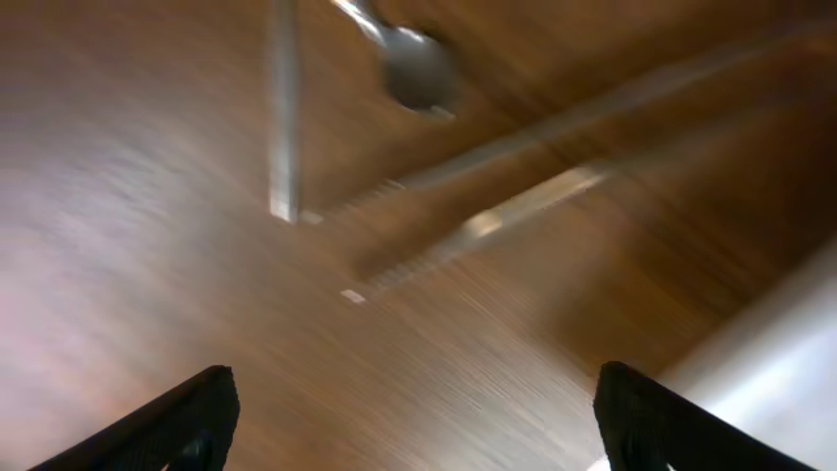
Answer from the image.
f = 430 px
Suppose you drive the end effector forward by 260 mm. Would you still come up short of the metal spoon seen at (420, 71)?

No

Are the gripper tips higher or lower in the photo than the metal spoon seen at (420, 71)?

Lower

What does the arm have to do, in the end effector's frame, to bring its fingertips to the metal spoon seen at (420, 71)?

1 mm right / 56 mm up / 122 mm forward

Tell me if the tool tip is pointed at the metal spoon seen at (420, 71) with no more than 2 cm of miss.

No

